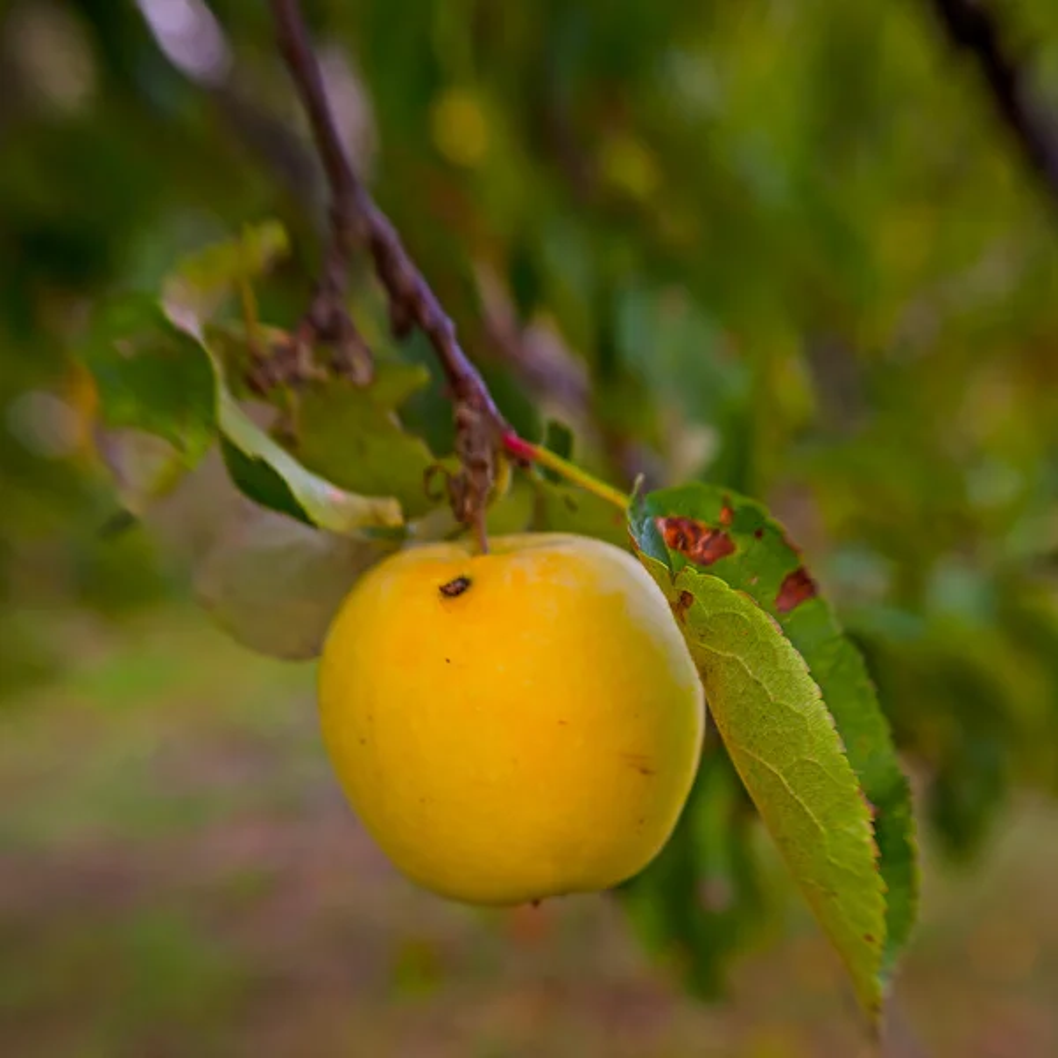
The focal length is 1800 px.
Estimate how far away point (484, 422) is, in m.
0.325
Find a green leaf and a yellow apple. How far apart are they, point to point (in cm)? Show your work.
Green leaf: at (822, 649), depth ≈ 30.9 cm
Yellow apple: at (514, 715), depth ≈ 30.9 cm
Gap in the image plane ≈ 5.4 cm
Depth gap = 30.9 - 30.9 = 0.0 cm
Distance = √(gap in the image plane² + depth gap²) = √(5.4² + 0.0²) = 5.4 cm
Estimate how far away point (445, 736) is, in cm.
31.1
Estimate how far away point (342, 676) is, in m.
0.325
